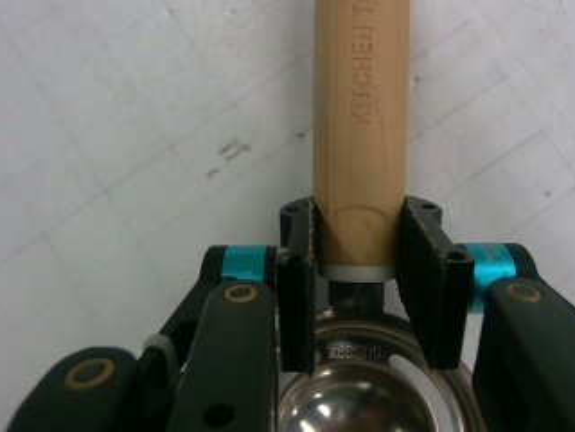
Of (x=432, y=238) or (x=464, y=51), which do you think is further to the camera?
(x=464, y=51)

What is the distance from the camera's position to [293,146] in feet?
0.385

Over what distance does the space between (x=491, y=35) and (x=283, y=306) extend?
102 millimetres

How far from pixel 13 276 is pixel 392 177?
0.117 m

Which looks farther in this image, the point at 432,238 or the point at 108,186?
the point at 108,186

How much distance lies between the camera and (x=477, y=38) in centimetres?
11.2

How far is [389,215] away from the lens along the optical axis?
0.304 feet

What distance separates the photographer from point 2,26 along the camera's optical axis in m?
0.129

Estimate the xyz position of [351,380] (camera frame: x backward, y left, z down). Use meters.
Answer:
(-0.091, -0.015, 0.039)

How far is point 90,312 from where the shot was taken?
0.121 meters

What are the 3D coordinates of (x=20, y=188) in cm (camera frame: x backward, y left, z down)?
(-12.6, 8.2, -0.9)

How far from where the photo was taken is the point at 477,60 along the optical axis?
0.112m

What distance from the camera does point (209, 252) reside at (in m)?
0.086

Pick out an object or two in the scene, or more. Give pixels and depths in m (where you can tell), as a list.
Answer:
- handle (358, 108): 0.091 m
- bowl (367, 398)

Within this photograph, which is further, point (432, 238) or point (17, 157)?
point (17, 157)

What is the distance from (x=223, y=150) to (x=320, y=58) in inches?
1.65

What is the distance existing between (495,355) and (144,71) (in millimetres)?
120

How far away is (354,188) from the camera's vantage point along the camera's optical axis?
0.304 ft
